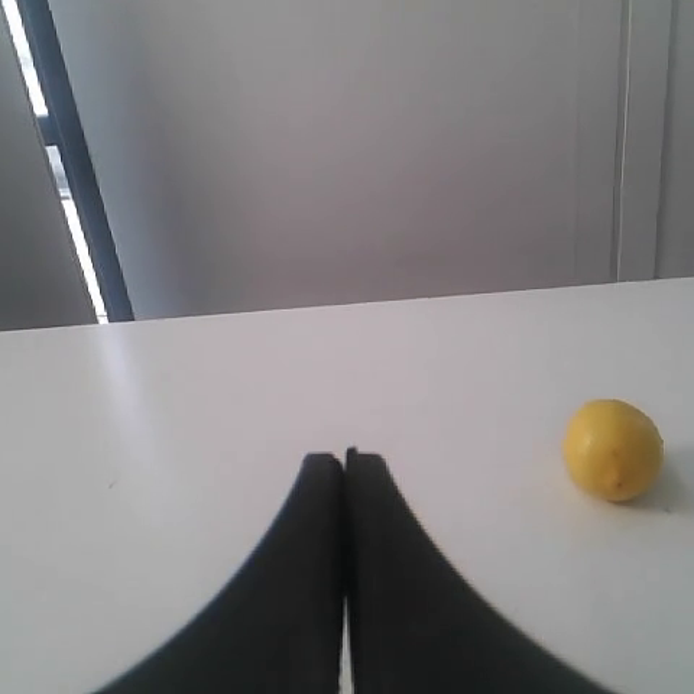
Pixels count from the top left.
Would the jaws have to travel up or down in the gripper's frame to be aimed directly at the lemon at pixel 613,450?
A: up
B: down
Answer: B
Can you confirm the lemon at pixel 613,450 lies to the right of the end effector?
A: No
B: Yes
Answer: B
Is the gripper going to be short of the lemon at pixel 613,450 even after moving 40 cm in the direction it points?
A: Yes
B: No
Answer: B
